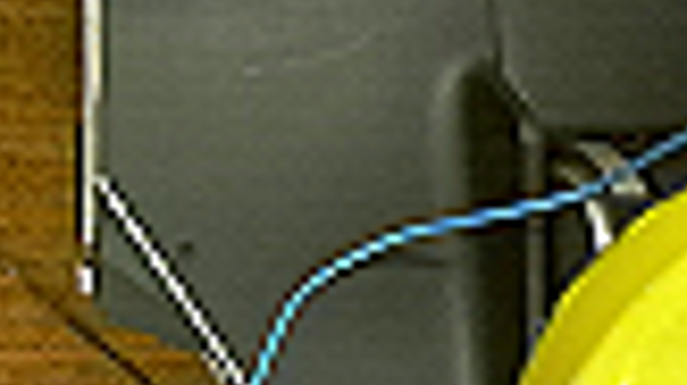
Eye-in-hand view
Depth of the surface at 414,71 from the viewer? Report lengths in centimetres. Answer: 43.6 cm.
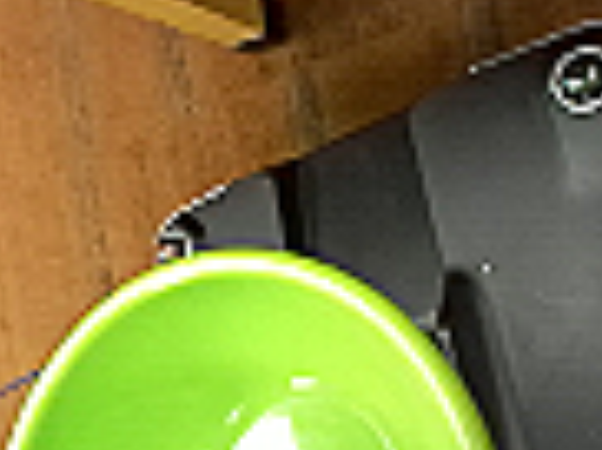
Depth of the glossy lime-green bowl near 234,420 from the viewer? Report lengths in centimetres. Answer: 19.3 cm.
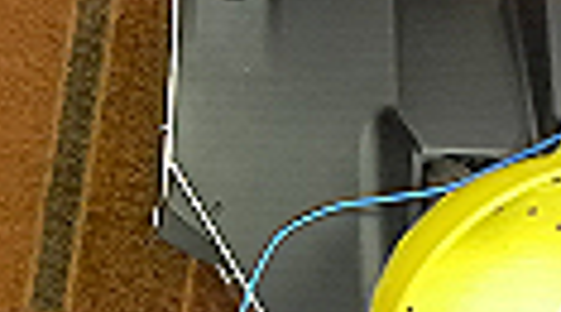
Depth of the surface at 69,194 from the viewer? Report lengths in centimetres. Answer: 67.2 cm.
